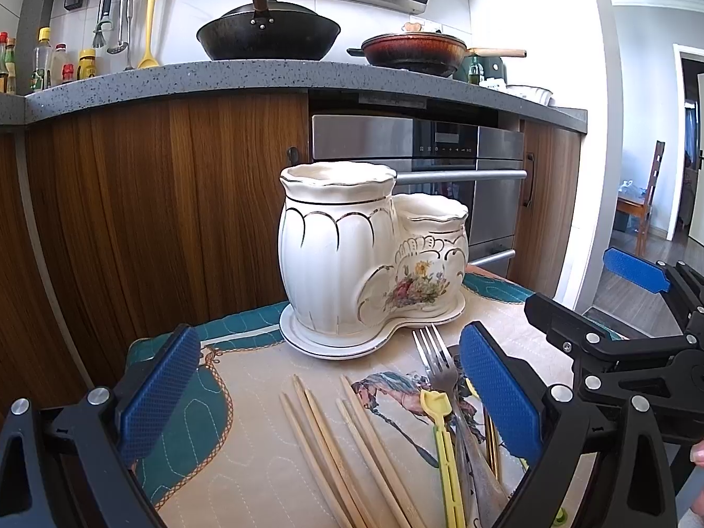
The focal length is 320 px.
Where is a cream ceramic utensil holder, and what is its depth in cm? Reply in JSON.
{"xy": [361, 256], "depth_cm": 21.5}
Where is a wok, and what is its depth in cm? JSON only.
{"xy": [268, 33], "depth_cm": 58.1}
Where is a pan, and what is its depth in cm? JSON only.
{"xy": [414, 51], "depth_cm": 75.1}
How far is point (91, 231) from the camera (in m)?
0.401
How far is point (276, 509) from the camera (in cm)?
13.1
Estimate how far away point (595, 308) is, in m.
1.113
